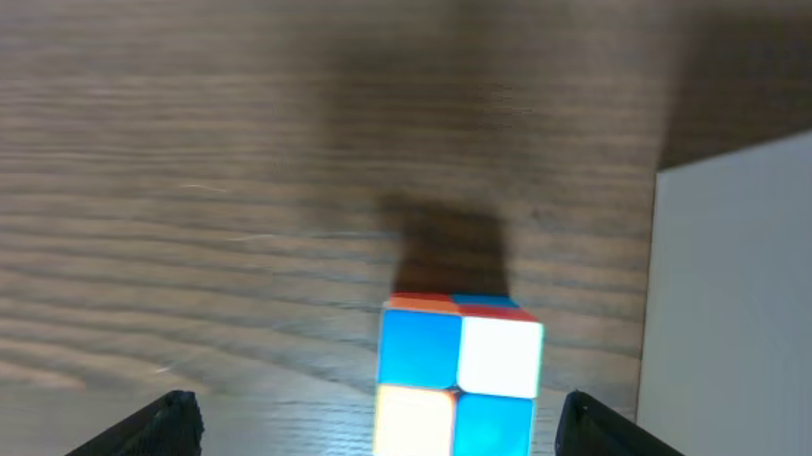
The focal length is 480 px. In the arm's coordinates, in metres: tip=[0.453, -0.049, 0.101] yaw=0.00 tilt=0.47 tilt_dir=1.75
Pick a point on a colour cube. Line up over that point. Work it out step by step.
Colour cube: at (461, 343)
Going straight down, the gripper lands at: (381, 356)
Error right in the image ≈ 0.026 m
Error up in the image ≈ 0.005 m
Image right, in the arm's axes = (cos(yaw), sin(yaw)) = (cos(0.00), sin(0.00)) = (1.000, 0.000)
Image up, in the arm's axes = (-sin(yaw), cos(yaw)) = (0.000, 1.000)
Move = error right × image right + error up × image up = 0.026 × (1.000, 0.000) + 0.005 × (0.000, 1.000) = (0.026, 0.005) m
New position = tip + move = (0.453, -0.049) + (0.026, 0.005) = (0.479, -0.044) m
Length of the move = √(0.026² + 0.005²) = 0.026 m
Lined up before moving (within 0.02 m)? 0.026 ≥ 0.02, so no
